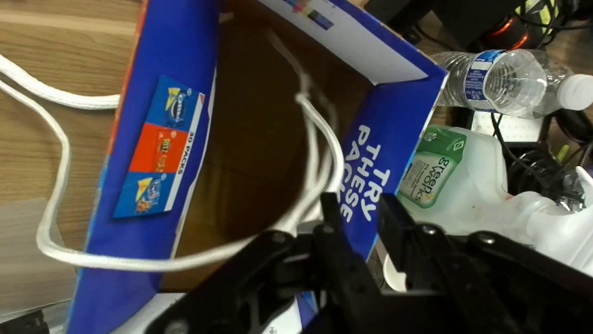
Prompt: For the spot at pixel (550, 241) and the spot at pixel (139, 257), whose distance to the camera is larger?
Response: the spot at pixel (550, 241)

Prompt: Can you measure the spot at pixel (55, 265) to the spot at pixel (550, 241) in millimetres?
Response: around 507 mm

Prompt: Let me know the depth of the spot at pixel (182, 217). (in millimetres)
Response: around 256 mm

